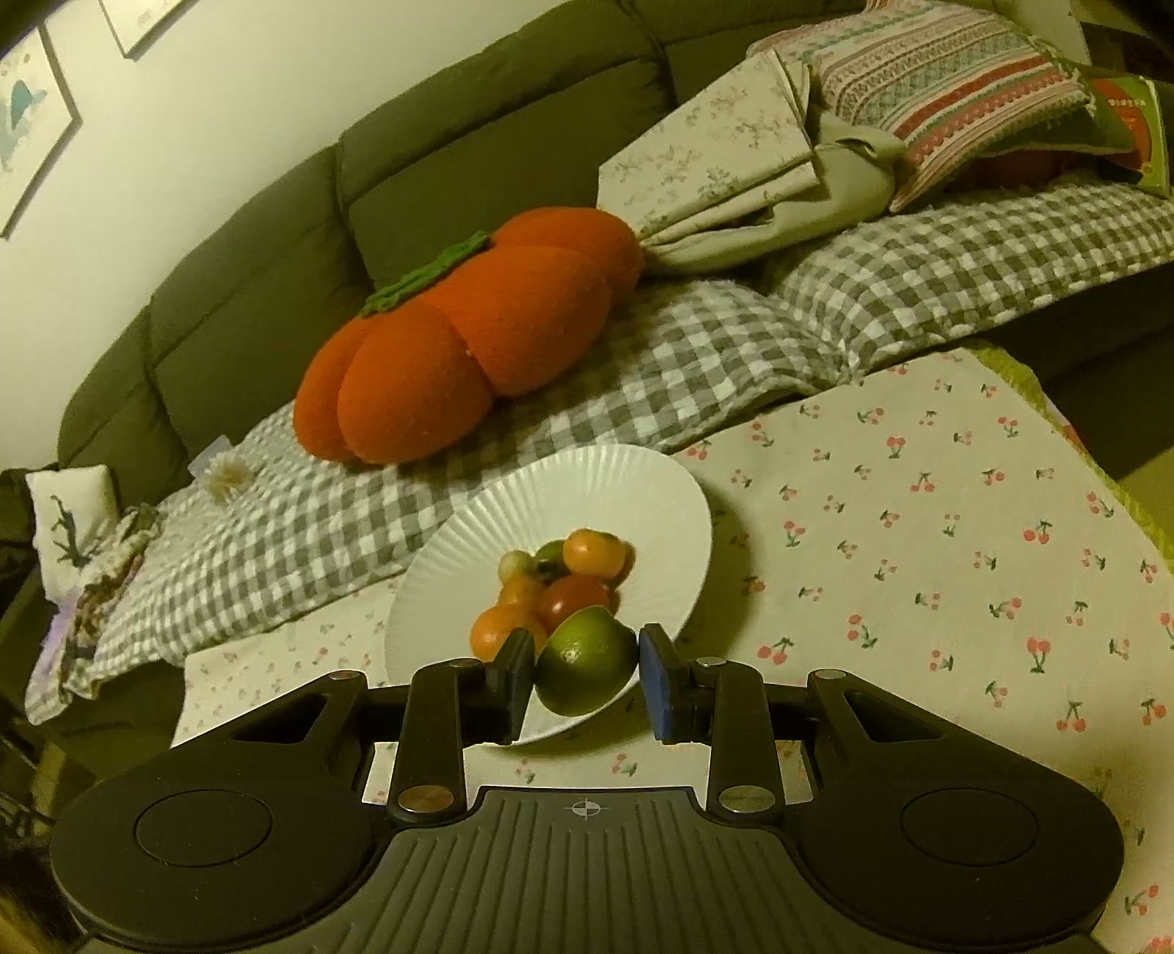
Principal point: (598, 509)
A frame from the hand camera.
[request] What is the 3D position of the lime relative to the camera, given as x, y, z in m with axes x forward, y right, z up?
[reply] (0.129, -0.001, -0.037)
